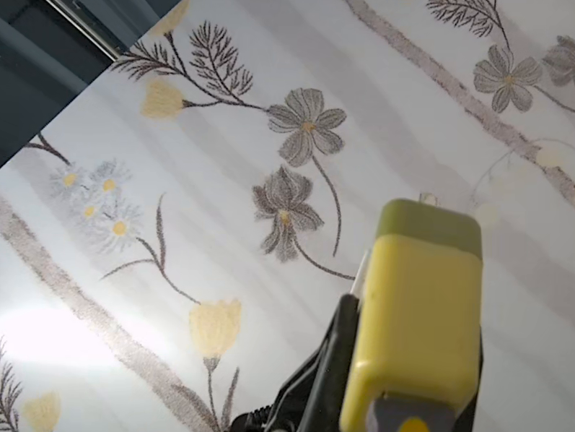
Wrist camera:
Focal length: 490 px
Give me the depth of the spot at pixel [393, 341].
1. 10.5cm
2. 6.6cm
1
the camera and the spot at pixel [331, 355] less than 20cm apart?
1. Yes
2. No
1
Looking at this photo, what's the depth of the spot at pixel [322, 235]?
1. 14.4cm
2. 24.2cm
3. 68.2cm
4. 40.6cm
3
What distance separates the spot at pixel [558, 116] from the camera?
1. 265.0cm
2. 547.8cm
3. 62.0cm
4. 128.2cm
3
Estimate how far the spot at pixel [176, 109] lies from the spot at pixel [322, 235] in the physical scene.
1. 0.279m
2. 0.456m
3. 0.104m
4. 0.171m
1
